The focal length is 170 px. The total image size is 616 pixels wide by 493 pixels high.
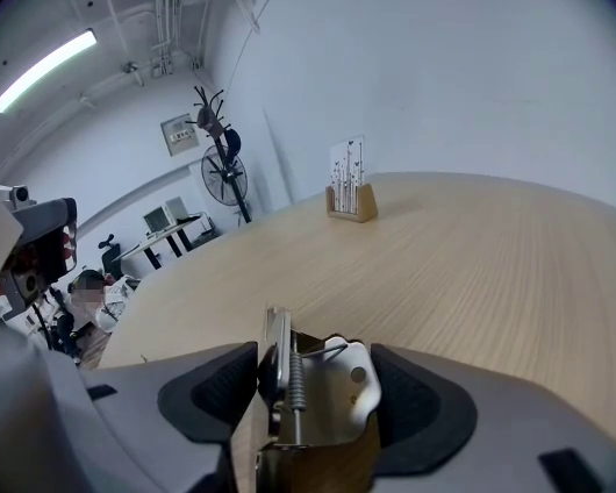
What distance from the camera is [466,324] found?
9.2 cm

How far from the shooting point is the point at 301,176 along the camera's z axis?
1316 millimetres

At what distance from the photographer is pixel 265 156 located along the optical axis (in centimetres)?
166.1

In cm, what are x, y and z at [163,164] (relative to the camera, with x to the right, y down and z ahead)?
(-209.0, -121.8, 201.8)

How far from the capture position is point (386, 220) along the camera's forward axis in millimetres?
278

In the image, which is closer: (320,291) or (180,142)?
(320,291)

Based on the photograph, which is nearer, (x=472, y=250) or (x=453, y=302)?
(x=453, y=302)

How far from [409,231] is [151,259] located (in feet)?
7.058

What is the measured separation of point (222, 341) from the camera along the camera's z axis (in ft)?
0.481

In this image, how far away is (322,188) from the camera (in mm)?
1179

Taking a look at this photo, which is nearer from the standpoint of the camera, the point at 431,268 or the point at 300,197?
the point at 431,268

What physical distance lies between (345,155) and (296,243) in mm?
182

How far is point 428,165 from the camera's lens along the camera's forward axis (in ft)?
1.818

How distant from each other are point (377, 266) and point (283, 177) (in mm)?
1577

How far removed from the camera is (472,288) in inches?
4.51

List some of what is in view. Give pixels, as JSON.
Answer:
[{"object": "table", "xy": [493, 265]}, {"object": "metal clip", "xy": [319, 400]}]

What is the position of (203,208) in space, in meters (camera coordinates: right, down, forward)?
(-1.635, -0.611, 2.523)

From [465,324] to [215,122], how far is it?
1581mm
